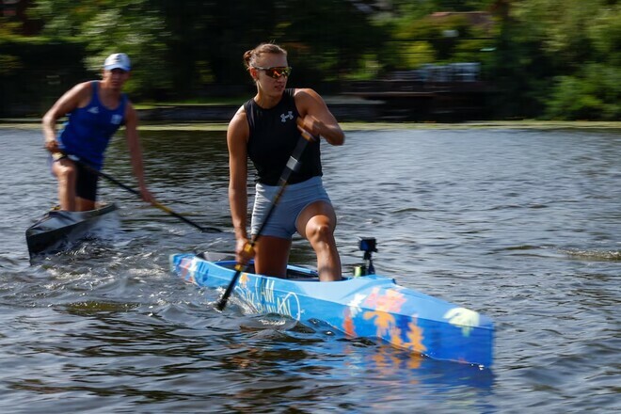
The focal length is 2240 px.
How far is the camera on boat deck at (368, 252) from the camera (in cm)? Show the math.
Edge pixels: (368, 237), (363, 275)
Real size ≈ 26.5 cm
Size in the image = √((368 - 363)² + (275 - 237)²) = 38 px
Depth = focal length · real size / size in the image = 2240 · 26.5 / 38 = 1562.1 cm
